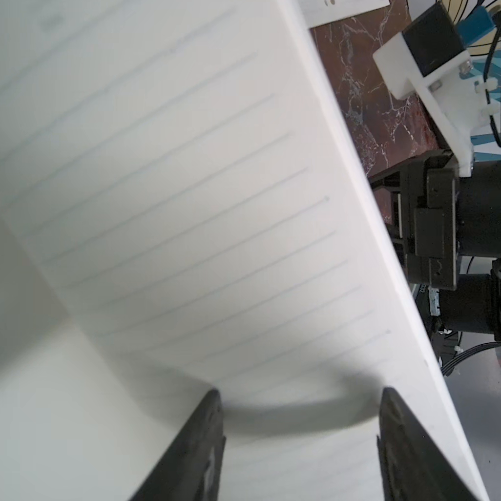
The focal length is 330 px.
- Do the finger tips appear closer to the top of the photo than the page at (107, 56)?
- No.
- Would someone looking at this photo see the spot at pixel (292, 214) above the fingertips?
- Yes.
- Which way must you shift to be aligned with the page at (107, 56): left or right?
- Left.
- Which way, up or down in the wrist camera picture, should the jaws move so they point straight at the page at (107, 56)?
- Up.
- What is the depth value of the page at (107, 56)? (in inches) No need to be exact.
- Approximately 2 inches.
